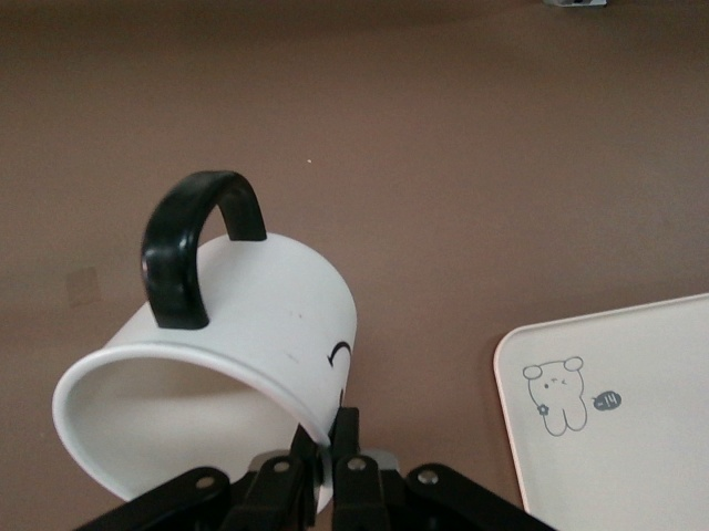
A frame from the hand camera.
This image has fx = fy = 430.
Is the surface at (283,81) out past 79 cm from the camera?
No.

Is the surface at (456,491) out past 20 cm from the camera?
No.

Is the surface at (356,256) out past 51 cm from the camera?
No.

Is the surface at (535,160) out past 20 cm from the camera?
Yes.

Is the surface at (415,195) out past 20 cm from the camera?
Yes.

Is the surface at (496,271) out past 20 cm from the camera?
Yes.

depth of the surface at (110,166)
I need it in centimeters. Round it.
About 37 cm.

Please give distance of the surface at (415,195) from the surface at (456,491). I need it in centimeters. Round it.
About 32 cm.

